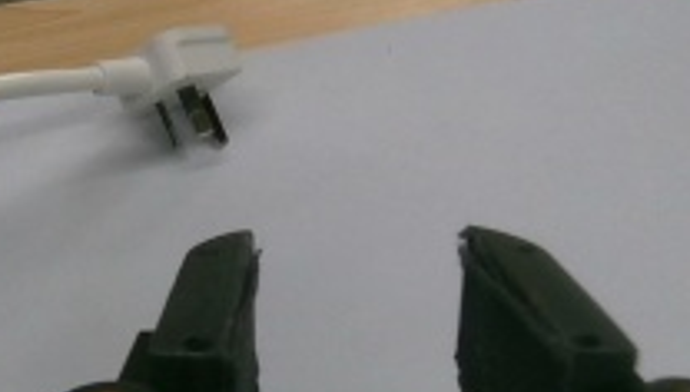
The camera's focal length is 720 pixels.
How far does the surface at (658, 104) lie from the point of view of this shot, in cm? 30.2 centimetres
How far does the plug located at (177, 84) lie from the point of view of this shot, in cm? 23.2 centimetres
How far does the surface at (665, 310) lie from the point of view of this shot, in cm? 22.9 centimetres
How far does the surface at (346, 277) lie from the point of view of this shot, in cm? 22.4 centimetres
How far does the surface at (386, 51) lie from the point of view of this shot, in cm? 30.7 centimetres
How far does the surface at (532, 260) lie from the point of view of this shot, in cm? 9.3 centimetres
